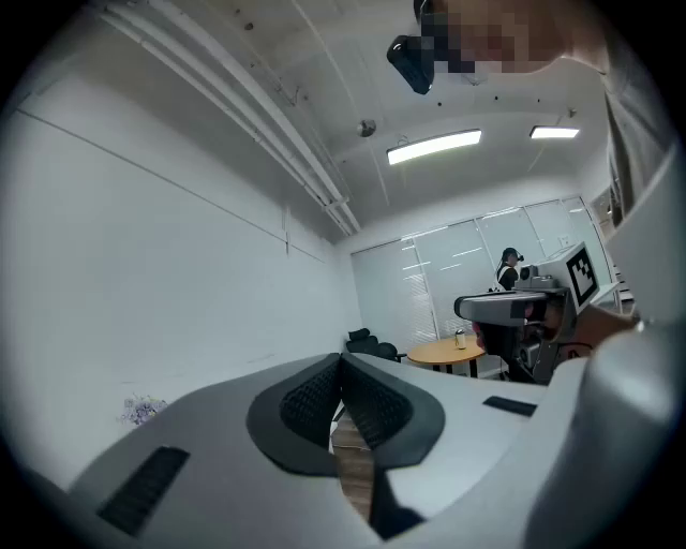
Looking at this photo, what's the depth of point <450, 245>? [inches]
Looks like 83.2 in.
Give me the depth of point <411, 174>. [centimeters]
The camera is 247.7 cm from point <411, 174>.
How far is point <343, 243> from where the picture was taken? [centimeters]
Looks like 282.4 cm.
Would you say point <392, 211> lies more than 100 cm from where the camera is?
Yep
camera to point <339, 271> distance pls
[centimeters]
274.5 cm, roughly.
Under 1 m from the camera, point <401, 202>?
Nope
